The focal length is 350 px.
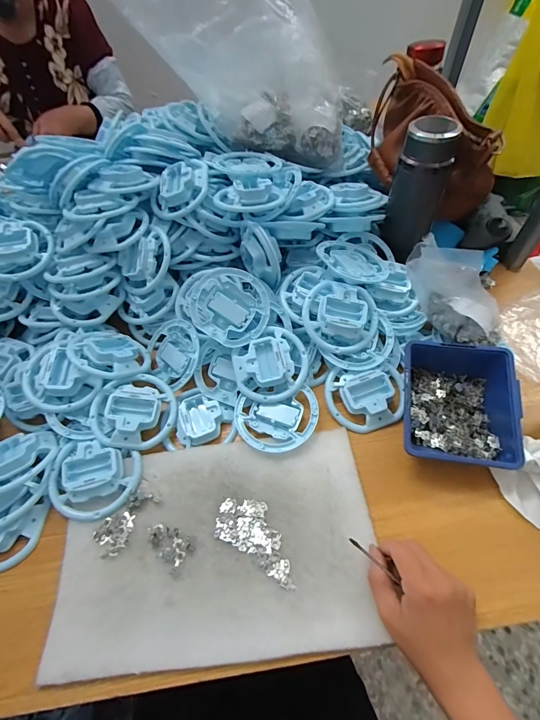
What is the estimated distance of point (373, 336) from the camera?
47.7 cm

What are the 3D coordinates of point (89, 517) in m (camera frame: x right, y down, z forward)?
(-0.206, 0.179, 0.397)

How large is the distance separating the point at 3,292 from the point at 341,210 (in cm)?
52.0

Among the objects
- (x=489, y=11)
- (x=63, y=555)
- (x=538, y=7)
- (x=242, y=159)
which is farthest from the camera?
(x=489, y=11)

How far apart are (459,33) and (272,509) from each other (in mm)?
803

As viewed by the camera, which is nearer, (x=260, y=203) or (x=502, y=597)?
(x=502, y=597)

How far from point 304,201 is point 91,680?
61.0 centimetres

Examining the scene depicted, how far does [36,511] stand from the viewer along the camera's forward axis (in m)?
0.405

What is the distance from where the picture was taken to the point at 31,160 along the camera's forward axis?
50.5 centimetres

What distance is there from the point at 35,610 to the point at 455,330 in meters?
0.575

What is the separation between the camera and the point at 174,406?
46.2cm

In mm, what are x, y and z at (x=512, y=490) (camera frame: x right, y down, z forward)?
(268, 144, 384)

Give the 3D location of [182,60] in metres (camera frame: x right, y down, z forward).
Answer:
(-0.137, -0.472, 0.548)

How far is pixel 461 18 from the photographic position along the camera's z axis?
57.0 centimetres

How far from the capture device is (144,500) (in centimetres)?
40.2

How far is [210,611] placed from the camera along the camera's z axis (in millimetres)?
340

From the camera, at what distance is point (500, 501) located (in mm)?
383

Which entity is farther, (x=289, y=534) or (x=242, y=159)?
(x=242, y=159)

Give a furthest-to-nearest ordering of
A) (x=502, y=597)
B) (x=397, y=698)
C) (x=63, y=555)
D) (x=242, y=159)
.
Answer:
(x=397, y=698) > (x=242, y=159) > (x=63, y=555) > (x=502, y=597)

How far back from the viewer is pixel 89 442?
0.424 meters

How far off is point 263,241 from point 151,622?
45.7 centimetres

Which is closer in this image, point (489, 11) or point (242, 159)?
point (242, 159)

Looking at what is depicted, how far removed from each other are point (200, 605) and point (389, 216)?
1.822 feet
